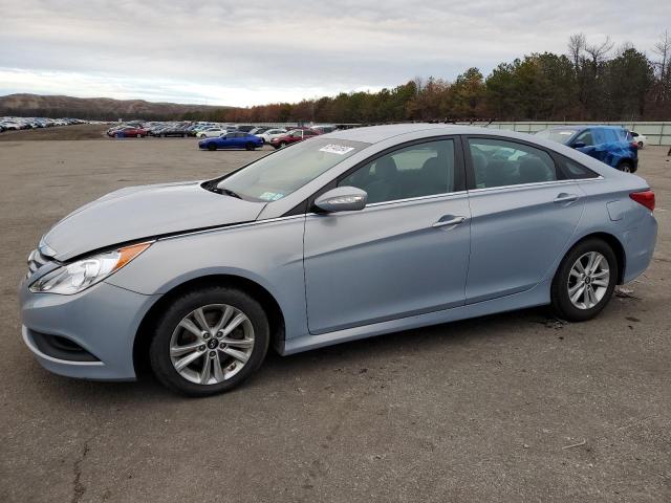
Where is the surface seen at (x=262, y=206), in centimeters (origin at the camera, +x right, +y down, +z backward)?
(-44, -27, -340)

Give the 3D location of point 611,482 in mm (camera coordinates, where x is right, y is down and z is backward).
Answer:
(1235, 1034, -2527)

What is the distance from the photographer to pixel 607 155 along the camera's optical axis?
14133 millimetres

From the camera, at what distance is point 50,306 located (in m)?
2.96

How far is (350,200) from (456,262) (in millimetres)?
934

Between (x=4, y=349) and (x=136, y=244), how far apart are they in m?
1.65

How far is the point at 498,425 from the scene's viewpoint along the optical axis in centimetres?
299

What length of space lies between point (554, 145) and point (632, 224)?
91cm

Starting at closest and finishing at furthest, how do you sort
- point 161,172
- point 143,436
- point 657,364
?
point 143,436 → point 657,364 → point 161,172

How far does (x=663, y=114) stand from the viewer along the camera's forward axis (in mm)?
65062

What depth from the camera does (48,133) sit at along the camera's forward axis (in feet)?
227

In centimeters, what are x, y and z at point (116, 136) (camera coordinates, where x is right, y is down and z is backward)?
(-2467, -1295, -6378)

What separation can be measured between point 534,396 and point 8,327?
3782mm

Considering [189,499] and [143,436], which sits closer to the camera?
[189,499]

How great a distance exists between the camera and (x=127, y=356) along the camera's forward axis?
9.89ft

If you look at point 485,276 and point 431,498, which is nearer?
point 431,498

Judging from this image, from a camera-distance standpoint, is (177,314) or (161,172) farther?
(161,172)

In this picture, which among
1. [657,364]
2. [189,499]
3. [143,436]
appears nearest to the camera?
[189,499]

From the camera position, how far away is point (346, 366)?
3697 mm

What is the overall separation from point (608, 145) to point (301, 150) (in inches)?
482

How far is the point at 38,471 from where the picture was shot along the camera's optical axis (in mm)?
2600

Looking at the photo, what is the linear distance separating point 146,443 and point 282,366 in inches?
42.6

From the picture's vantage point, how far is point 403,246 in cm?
359
